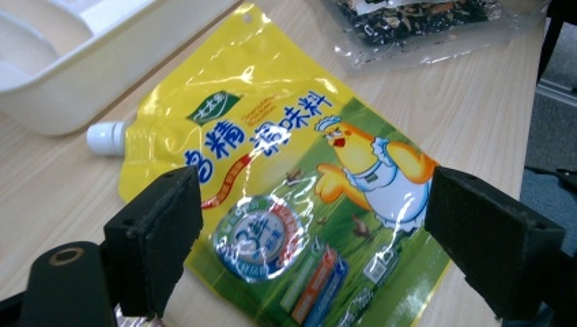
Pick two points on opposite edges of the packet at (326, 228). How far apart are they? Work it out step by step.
Actual size ≈ 20.3 cm
Edges: (159, 83), (421, 311)
Size in pixels = √((421 - 159)² + (311 - 83)²) = 347 px
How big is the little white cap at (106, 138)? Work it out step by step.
Actual size ≈ 2.1 cm
Edges: (87, 138), (124, 138)
Size in pixels = 124 - 87 = 37 px
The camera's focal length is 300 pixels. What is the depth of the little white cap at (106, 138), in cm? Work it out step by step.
Depth = focal length × actual size / size in pixels = 300 × 2.1 / 37 = 17.0 cm
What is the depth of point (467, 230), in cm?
7.9
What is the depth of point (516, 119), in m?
0.212
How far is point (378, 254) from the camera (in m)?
0.139
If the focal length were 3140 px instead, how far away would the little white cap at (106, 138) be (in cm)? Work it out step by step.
Depth = focal length × actual size / size in pixels = 3140 × 2.1 / 37 = 178.2 cm
